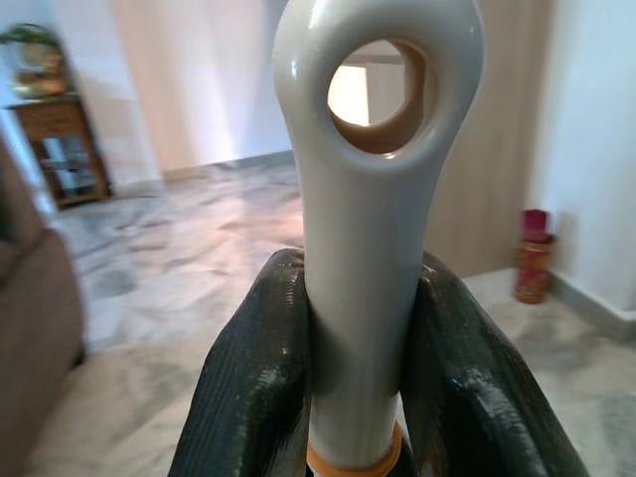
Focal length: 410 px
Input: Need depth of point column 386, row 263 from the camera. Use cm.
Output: 6.3
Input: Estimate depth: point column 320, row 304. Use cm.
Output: 6.9
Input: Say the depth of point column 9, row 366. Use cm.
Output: 81.5
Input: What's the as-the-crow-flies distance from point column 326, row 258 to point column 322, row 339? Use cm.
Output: 1.7
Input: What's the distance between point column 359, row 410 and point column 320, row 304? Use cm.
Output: 2.8
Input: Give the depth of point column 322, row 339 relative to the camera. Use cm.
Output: 7.3
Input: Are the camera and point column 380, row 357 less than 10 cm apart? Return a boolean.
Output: True
